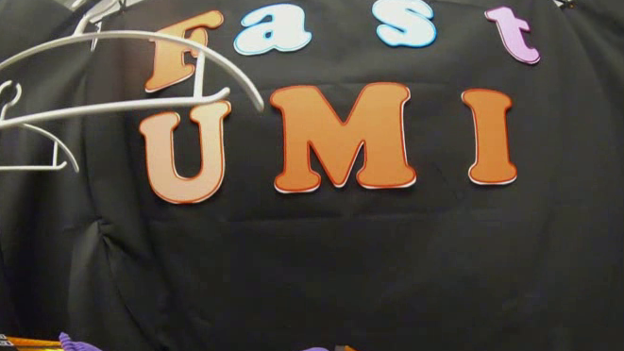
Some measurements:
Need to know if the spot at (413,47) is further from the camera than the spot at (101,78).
no
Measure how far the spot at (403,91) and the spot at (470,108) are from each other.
roughly 0.195 m
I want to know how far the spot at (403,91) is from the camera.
roughly 0.765 m
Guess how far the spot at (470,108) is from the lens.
roughly 0.740 m
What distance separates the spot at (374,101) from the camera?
roughly 0.772 m
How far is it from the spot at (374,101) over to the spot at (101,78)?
roughly 1.038 m
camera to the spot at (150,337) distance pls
roughly 0.814 m
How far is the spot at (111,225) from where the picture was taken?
roughly 0.828 m
